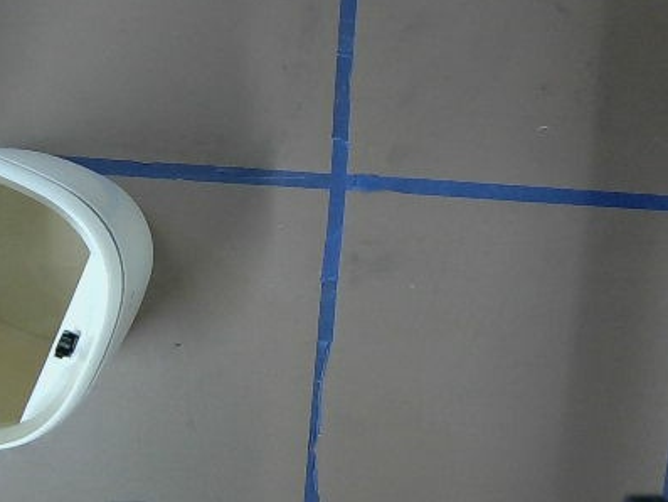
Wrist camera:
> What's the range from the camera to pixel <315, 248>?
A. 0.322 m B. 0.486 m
B
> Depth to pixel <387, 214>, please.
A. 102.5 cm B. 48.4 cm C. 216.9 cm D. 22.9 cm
B
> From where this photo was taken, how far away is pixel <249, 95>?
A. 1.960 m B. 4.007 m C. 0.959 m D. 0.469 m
D
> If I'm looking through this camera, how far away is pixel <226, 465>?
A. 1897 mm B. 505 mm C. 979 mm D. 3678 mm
B
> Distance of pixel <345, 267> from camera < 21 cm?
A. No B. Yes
A
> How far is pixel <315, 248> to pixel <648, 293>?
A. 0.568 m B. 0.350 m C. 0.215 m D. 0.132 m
C
